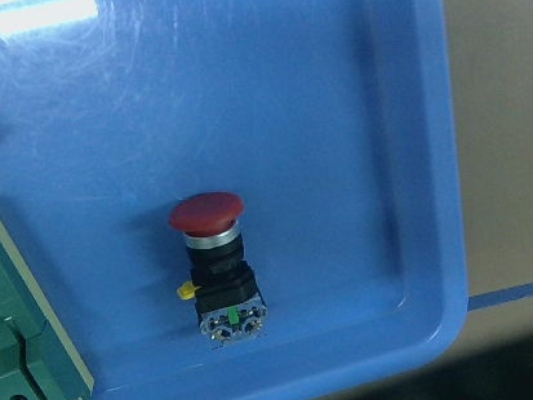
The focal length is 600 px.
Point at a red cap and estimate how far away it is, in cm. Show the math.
Location: (203, 216)
Endpoints: (170, 214), (239, 214)
Size in the image = 239 - 170 = 69 px
Real size ≈ 3.5 cm
Distance = focal length × real size / size in the image = 600 × 3.5 / 69 = 30.4 cm
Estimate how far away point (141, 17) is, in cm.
28.1
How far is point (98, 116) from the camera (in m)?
0.294
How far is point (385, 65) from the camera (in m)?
0.301
